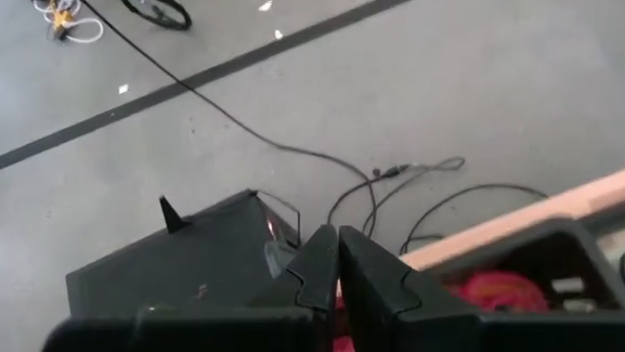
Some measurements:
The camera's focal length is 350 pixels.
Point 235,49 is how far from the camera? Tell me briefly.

Roughly 1.41 meters from the viewpoint.

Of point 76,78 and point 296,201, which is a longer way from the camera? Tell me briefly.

Point 76,78, by depth.

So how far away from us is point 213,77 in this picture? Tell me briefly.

Roughly 1.39 meters.

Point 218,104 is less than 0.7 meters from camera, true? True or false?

false

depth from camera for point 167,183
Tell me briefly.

1.26 meters or so.

